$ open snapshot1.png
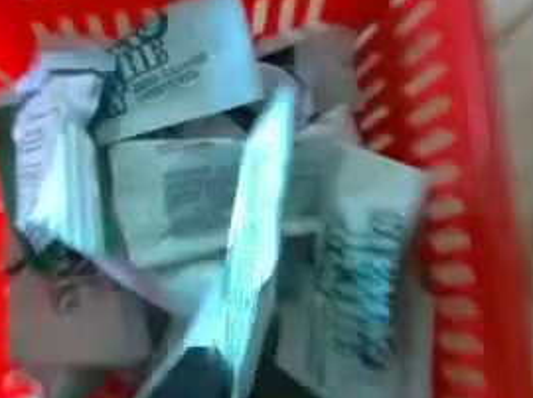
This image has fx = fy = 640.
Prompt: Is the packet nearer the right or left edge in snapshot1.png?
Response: left

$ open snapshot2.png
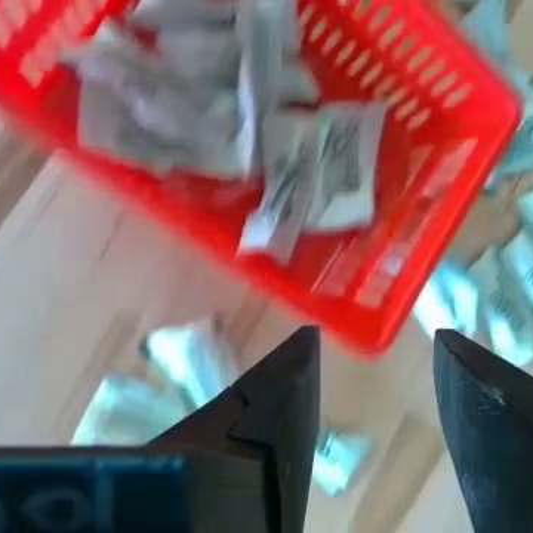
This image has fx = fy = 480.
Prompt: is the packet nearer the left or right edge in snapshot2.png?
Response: right

